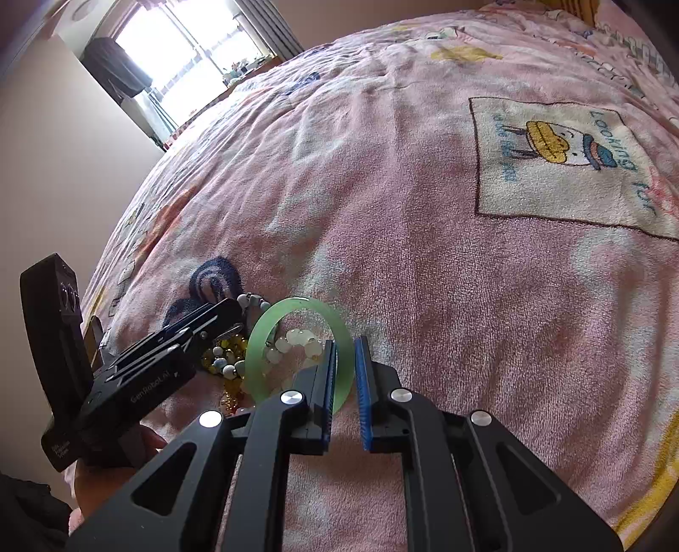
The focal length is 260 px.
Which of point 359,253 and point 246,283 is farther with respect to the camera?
point 246,283

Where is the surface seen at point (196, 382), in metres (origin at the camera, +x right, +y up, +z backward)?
(-0.117, -0.082, -0.174)

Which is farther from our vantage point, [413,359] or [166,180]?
[166,180]

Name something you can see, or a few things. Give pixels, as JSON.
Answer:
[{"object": "pale white bead bracelet", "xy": [297, 340]}, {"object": "green jade bangle", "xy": [258, 340]}]

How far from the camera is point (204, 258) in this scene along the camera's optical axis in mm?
235

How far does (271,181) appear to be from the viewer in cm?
24.7

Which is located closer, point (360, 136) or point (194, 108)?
point (360, 136)

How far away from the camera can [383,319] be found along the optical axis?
0.13 m

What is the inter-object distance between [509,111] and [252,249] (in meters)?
0.27

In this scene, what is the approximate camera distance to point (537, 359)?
8.7 centimetres

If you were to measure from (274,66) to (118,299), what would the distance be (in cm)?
210.2

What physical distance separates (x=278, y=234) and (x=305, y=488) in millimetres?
178

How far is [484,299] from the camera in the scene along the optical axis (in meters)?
0.11

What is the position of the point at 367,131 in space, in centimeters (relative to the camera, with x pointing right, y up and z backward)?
(2.4, 14.0, -21.8)

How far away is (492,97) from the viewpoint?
185mm

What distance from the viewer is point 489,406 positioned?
9.1 cm

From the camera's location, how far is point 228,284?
20.2 centimetres

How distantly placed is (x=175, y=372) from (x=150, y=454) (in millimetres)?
79
